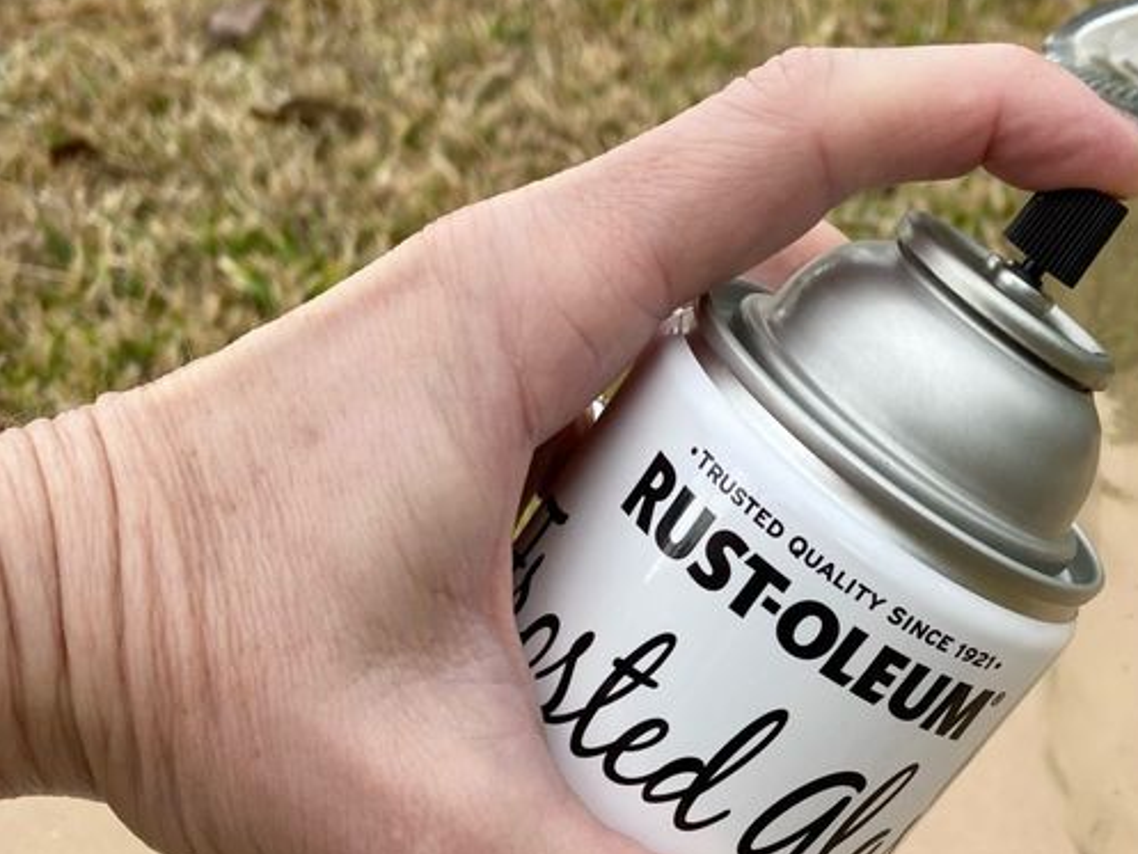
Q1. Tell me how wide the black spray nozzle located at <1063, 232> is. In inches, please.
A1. Roughly 0.5 inches.

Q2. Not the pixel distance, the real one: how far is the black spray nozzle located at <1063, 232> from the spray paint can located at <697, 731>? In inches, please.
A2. Roughly 3.4 inches.

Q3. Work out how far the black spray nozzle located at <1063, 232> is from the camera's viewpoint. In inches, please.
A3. Roughly 16.8 inches.

